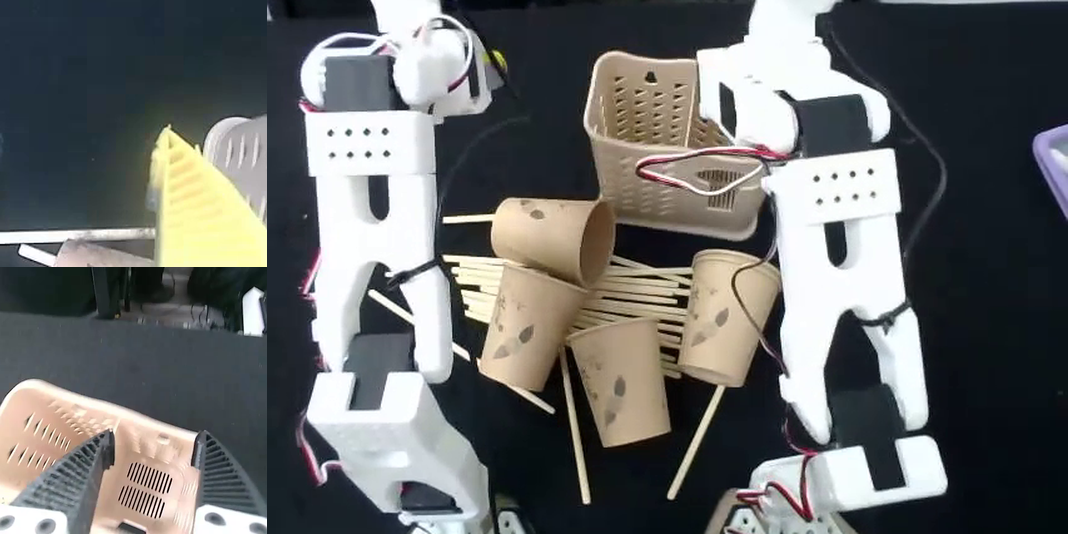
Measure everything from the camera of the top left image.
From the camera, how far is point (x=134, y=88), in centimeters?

31.9 cm

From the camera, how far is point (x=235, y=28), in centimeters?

33.6 cm

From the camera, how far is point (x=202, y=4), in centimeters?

33.6 cm

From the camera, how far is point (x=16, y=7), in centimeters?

31.6 cm

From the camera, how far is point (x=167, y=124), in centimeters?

31.7 cm

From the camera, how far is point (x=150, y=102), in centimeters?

31.8 cm

